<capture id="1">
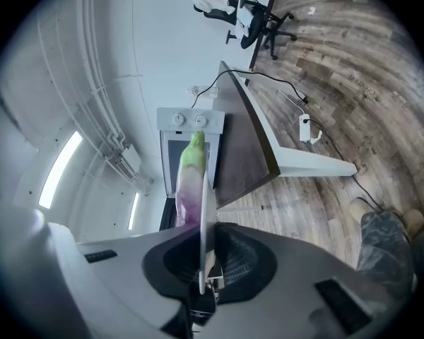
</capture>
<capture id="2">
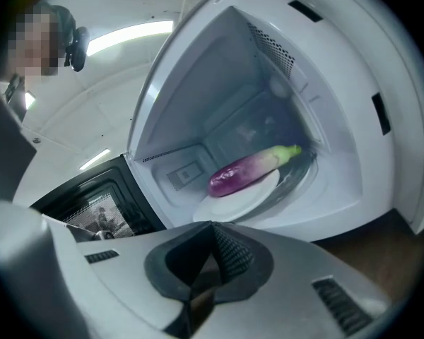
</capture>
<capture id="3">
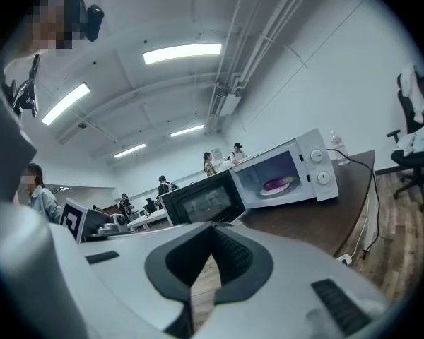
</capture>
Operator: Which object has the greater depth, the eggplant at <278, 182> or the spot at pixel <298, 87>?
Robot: spot at pixel <298, 87>
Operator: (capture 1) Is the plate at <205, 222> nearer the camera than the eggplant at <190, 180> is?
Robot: Yes
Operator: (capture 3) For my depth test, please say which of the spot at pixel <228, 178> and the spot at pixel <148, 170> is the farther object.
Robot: spot at pixel <148, 170>
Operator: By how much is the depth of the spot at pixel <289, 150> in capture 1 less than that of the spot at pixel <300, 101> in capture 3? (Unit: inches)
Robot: 47.9
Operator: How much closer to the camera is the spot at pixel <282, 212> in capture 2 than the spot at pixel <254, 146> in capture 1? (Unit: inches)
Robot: 4.0
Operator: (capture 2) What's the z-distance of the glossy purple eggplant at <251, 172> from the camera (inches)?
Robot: 5.7
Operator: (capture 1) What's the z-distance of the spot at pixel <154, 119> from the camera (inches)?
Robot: 86.7
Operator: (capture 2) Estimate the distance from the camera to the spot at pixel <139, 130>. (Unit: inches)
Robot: 5.5
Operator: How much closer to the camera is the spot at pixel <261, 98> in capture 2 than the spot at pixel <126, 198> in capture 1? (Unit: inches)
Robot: 110.6
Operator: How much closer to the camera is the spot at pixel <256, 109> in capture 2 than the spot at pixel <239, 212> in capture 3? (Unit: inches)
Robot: 9.5
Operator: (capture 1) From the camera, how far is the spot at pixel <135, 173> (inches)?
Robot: 119.6
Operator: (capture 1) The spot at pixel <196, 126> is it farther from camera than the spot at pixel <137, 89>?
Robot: No
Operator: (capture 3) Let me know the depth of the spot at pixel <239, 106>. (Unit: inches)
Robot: 121.4
